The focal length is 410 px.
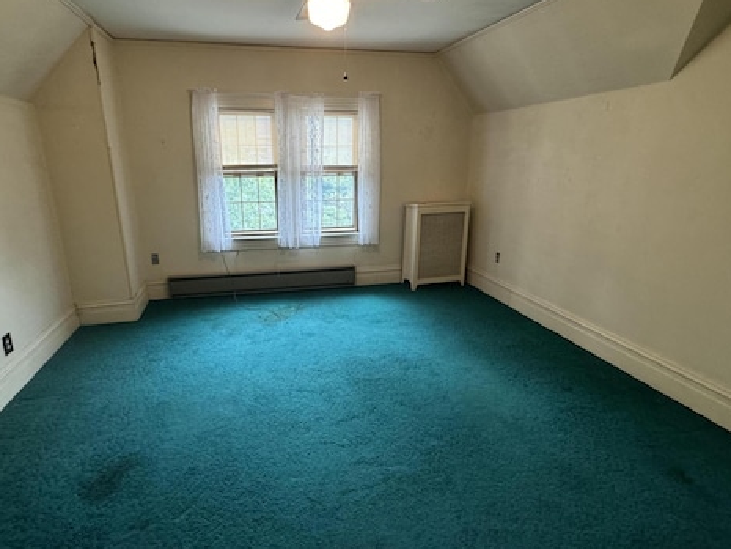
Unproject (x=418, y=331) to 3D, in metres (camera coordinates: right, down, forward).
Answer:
(0.40, 0.45, 3.34)

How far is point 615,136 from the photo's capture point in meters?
2.84

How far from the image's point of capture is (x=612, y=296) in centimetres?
293

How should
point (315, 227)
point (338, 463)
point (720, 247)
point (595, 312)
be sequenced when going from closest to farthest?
1. point (338, 463)
2. point (720, 247)
3. point (595, 312)
4. point (315, 227)

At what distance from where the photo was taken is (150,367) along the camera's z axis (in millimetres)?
2605

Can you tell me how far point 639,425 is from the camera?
7.56ft

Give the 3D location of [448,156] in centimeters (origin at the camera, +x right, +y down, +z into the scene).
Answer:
(84, -124, 436)

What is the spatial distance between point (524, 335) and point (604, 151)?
142 cm

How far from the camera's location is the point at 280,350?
292 centimetres

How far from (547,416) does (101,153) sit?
347 centimetres

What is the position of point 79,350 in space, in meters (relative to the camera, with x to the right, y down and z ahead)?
(-2.11, 0.55, 2.77)

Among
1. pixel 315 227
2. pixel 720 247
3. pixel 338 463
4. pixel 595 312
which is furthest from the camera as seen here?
pixel 315 227

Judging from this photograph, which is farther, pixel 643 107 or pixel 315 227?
pixel 315 227

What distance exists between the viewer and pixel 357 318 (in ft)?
11.6

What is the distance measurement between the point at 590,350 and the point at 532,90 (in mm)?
2053

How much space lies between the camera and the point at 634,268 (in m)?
2.76

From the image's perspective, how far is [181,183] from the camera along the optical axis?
3.58 metres

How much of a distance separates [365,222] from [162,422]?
268 cm

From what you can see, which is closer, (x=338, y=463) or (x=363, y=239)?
(x=338, y=463)

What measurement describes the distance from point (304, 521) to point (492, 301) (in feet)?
9.67

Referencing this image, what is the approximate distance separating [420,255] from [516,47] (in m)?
1.95

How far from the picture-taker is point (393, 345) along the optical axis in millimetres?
3084

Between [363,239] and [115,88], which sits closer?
[115,88]
